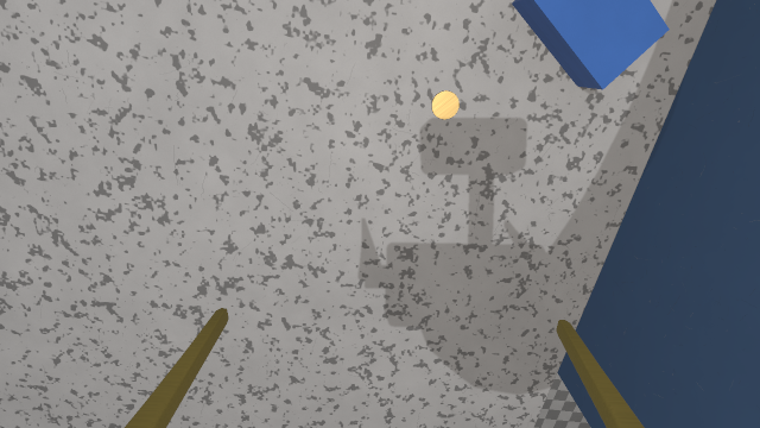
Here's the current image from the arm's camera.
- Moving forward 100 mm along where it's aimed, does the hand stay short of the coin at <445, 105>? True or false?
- True
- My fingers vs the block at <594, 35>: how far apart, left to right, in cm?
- 13.0 cm to the right
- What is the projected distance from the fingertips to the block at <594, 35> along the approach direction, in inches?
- About 7.8 in
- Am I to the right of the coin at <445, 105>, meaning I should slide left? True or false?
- False
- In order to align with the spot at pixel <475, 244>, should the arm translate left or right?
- Right
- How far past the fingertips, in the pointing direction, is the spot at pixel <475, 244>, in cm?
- About 21.7 cm
